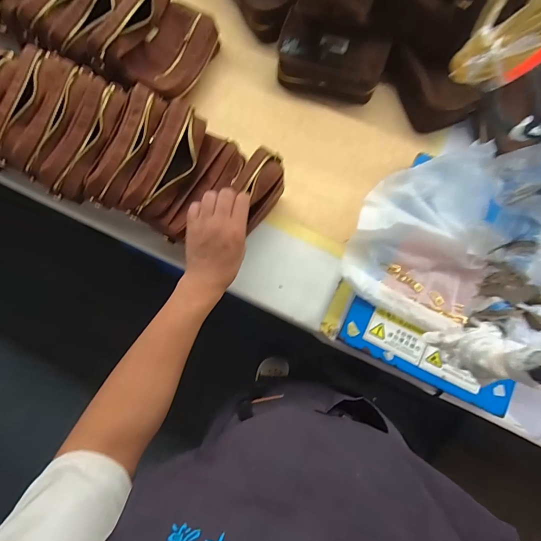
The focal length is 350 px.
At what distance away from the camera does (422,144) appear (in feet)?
2.053

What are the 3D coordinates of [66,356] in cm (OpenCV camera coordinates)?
(-93.7, 39.7, 158.9)

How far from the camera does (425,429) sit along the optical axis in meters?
1.050

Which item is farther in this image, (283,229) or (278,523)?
(283,229)

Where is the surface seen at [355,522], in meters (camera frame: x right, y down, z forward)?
(0.059, 0.175, 0.240)

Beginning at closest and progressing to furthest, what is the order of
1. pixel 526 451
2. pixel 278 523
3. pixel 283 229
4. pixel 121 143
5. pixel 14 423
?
pixel 278 523 < pixel 121 143 < pixel 283 229 < pixel 526 451 < pixel 14 423

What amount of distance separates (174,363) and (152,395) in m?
0.042

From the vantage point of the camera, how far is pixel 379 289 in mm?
533

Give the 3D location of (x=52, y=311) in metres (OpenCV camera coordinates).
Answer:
(-0.959, 0.182, 1.521)

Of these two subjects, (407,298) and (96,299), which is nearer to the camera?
(407,298)

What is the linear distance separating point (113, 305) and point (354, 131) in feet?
4.894

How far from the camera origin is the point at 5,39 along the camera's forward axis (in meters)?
0.638

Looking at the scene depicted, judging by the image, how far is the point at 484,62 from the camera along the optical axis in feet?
1.001

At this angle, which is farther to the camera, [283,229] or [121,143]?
[283,229]

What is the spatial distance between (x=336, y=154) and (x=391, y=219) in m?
0.184

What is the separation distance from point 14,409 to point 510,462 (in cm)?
177.2

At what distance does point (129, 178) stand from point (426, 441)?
42.63 inches

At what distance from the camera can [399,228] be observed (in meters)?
0.521

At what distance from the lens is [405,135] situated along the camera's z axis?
627mm

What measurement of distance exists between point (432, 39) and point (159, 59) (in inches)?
18.39

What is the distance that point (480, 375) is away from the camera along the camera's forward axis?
1.109 ft

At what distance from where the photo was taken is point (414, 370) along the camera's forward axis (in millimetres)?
517

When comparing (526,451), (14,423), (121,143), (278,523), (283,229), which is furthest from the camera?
(14,423)
